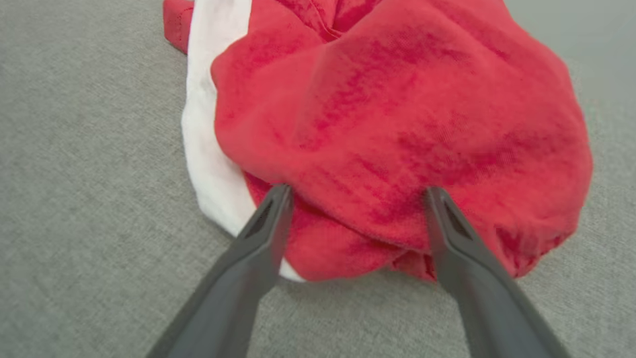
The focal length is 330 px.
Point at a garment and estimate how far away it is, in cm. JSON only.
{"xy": [376, 90], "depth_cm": 11.2}
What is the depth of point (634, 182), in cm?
18.5
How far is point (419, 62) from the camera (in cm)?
10.9
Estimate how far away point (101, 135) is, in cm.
16.1
